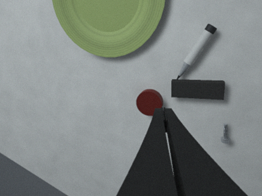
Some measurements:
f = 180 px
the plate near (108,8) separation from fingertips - 31.4 cm
